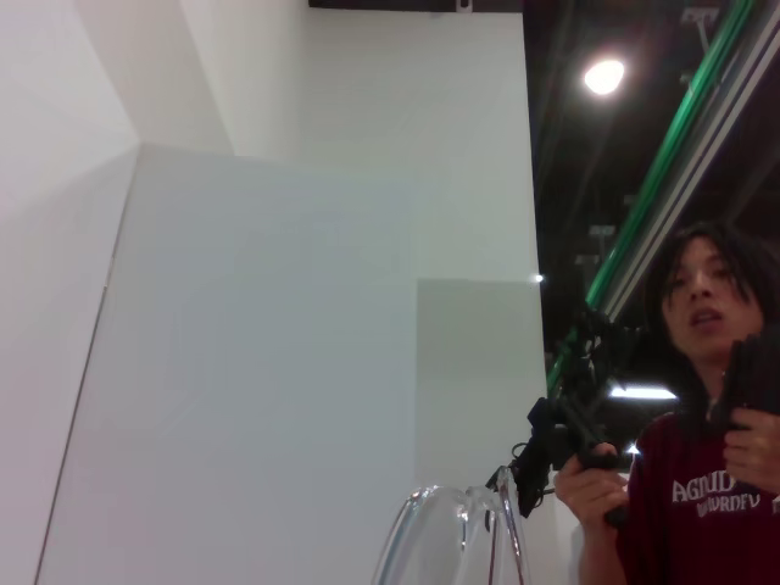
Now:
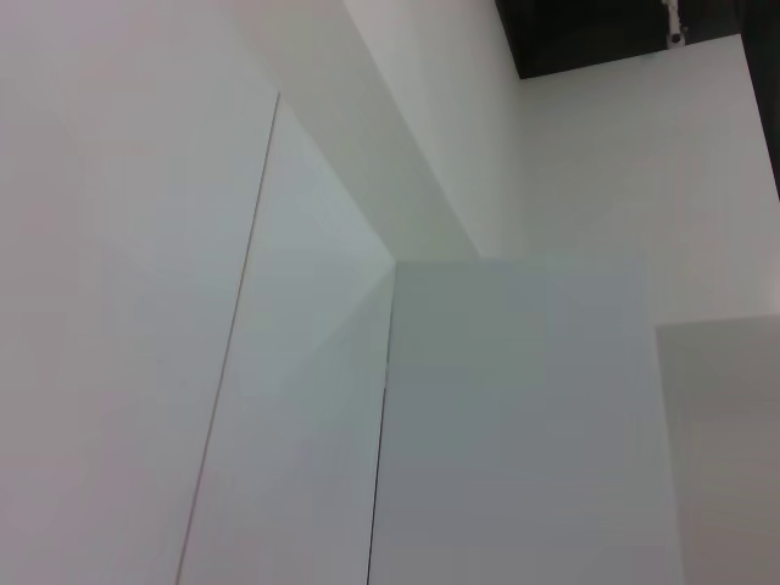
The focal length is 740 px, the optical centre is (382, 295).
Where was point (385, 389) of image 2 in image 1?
[105, 287]
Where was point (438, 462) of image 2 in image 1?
[159, 377]
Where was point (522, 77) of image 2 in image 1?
[311, 5]
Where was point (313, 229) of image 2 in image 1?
[29, 56]
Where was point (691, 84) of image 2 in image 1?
[472, 52]
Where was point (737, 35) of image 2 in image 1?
[519, 14]
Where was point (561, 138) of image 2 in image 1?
[343, 76]
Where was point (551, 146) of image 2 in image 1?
[332, 83]
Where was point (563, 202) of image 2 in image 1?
[336, 143]
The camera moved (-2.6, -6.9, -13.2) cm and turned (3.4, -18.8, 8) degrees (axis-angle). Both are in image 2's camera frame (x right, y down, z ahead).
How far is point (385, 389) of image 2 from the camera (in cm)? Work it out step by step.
Match in image 1: (105, 287)
Lens distortion: small
With the camera's turn undone = (105, 287) rotated by (-3.4, 18.8, -8) degrees = (363, 350)
Parallax in y = 350 - 389 = -39 px
Pixels from centre = 350 - 295 = 55 px
Depth = (focal length * move down - pixels from centre * move ahead) / parallax = (740 * (-6.9) - 55 * (-13.2)) / (-39) = (-5106 - (-726)) / (-39) = -4380 / (-39) = 112.3 cm
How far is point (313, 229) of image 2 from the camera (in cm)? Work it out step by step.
Match in image 1: (29, 56)
Lens distortion: small
With the camera's turn undone = (29, 56) rotated by (-3.4, 18.8, -8) degrees = (275, 154)
Parallax in y = 154 - 229 = -75 px
Pixels from centre = 154 - 295 = -141 px
Depth = (focal length * move down - pixels from centre * move ahead) / parallax = (740 * (-6.9) - (-141) * (-13.2)) / (-75) = (-5106 - 1861.2) / (-75) = -6967.2 / (-75) = 92.9 cm
